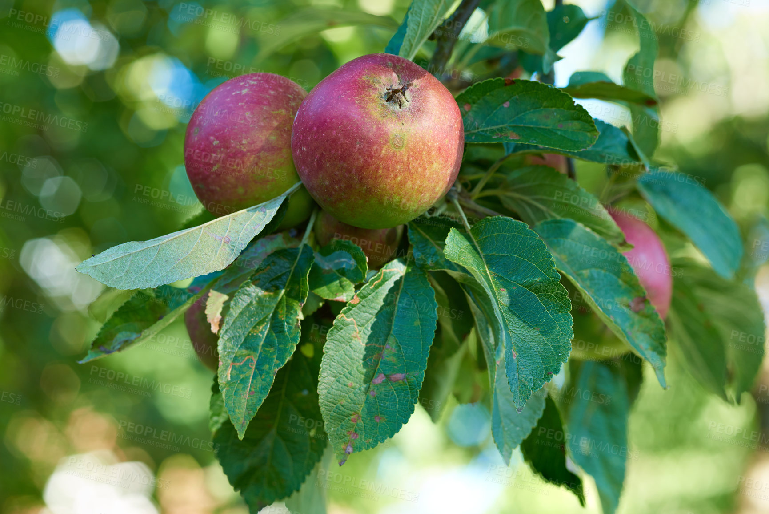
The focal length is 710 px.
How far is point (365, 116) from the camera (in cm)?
29.6
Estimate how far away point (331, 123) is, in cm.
29.8
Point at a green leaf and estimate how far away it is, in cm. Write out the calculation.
Location: (180, 251)
Edges: (78, 271), (289, 191)
Size in pixels = sqrt((289 - 78)^2 + (271 - 191)^2) = 226 px
Real size ≈ 9.1 cm
Depth = focal length * real size / size in pixels = 710 * 9.1 / 226 = 28.6 cm
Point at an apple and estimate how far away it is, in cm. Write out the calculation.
Location: (378, 142)
Edges: (325, 209), (430, 74)
Size in pixels = sqrt((430 - 325)^2 + (209 - 74)^2) = 171 px
Real size ≈ 7.2 cm
Depth = focal length * real size / size in pixels = 710 * 7.2 / 171 = 29.9 cm
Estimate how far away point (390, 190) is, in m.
0.299
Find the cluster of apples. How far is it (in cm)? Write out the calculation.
Location: (350, 161)
Edges: (188, 135), (658, 238)
Size in pixels = sqrt((658 - 188)^2 + (238 - 135)^2) = 481 px
Real size ≈ 21.1 cm
Depth = focal length * real size / size in pixels = 710 * 21.1 / 481 = 31.1 cm
